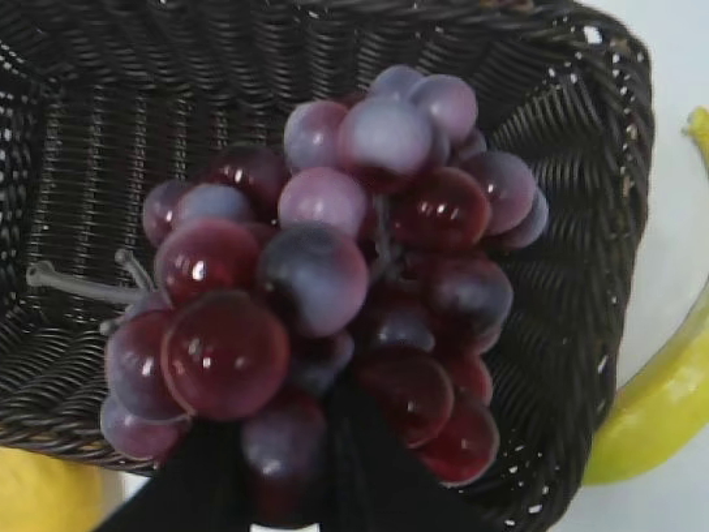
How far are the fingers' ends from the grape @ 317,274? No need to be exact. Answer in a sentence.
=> The gap between the jaw tips and the grape @ 317,274 is about 4 cm.
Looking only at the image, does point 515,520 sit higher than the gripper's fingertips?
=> No.
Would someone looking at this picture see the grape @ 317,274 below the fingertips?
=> No.
